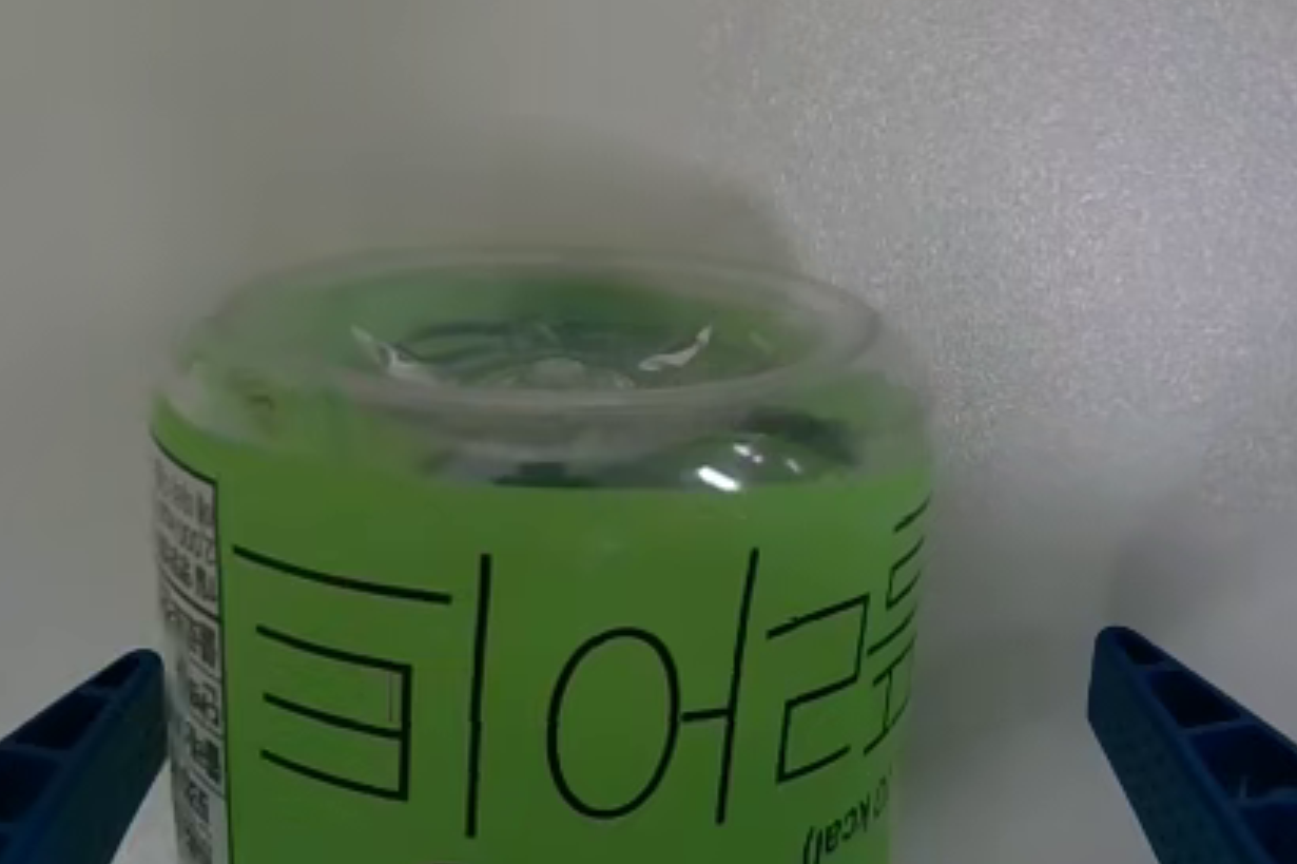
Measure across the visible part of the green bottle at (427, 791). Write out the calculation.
Actual size ≈ 5.5 cm
Endpoints: (175, 791), (890, 791)
Size in pixels = 890 − 175 = 715 px
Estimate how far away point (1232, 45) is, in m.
0.12
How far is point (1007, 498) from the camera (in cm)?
13.6
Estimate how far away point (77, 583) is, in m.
0.15
